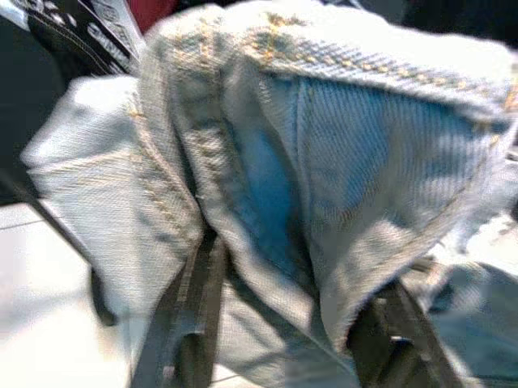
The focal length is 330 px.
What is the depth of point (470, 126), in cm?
5.7
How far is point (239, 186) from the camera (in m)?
0.085
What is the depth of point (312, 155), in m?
0.084
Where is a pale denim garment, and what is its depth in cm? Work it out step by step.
Location: (335, 151)
Opposite edges: (142, 59), (425, 252)
Apparent span = sqrt((425 - 142)^2 + (252 - 59)^2) = 343 px
Physical span: about 7.6 cm
Distance from the camera = focal length * physical span / apparent span = 330 * 7.6 / 343 = 7.3 cm
